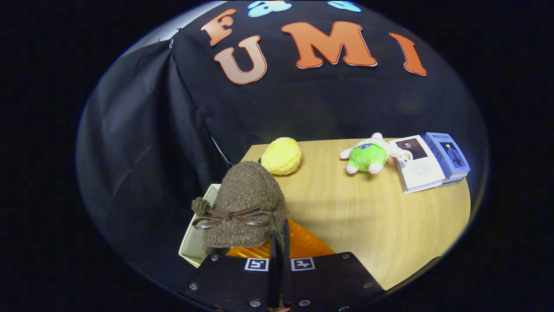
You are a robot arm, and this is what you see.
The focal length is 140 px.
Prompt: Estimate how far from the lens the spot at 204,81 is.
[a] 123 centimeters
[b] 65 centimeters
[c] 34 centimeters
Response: b

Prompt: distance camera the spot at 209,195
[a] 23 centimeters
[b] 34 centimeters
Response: b

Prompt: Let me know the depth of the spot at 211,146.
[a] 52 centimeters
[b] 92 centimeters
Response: b

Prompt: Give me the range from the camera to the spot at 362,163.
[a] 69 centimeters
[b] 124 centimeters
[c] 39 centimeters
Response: c

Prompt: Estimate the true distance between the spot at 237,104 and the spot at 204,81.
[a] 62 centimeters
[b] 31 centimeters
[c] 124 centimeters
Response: b

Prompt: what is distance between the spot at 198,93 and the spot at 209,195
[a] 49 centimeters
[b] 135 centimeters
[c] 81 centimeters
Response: c

